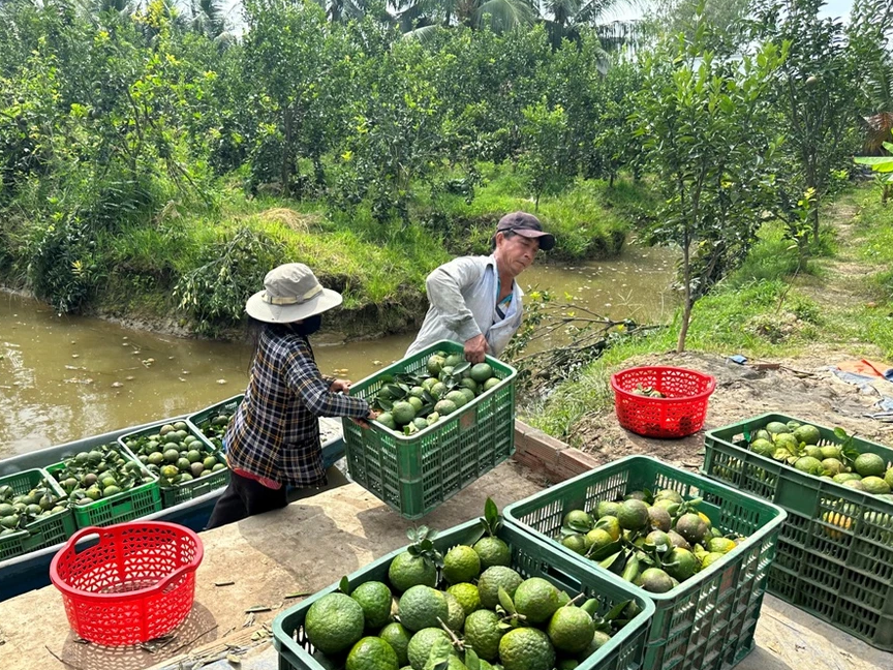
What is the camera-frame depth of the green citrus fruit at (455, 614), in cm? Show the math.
Edges: (449, 592), (454, 630)
Physical size parallel to the image plane ≈ 12.7 cm
Size in pixels = sqrt((454 - 449)^2 + (630 - 592)^2) = 38 px
Focal length ≈ 710 px
Distance = focal length * physical size / size in pixels = 710 * 12.7 / 38 = 237.3 cm
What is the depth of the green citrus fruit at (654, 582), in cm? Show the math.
Edges: (643, 571), (668, 591)
Physical size parallel to the image plane ≈ 11.0 cm
Size in pixels = sqrt((668 - 643)^2 + (591 - 571)^2) = 32 px
Distance = focal length * physical size / size in pixels = 710 * 11.0 / 32 = 244.1 cm
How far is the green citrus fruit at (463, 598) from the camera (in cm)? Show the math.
Edges: (452, 585), (473, 611)
Physical size parallel to the image plane ≈ 11.5 cm
Size in pixels = sqrt((473 - 452)^2 + (611 - 585)^2) = 33 px
Distance = focal length * physical size / size in pixels = 710 * 11.5 / 33 = 247.4 cm
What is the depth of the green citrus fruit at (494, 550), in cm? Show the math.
Edges: (473, 549), (510, 549)
Physical size parallel to the image plane ≈ 13.0 cm
Size in pixels = 510 - 473 = 37 px
Distance = focal length * physical size / size in pixels = 710 * 13.0 / 37 = 249.5 cm
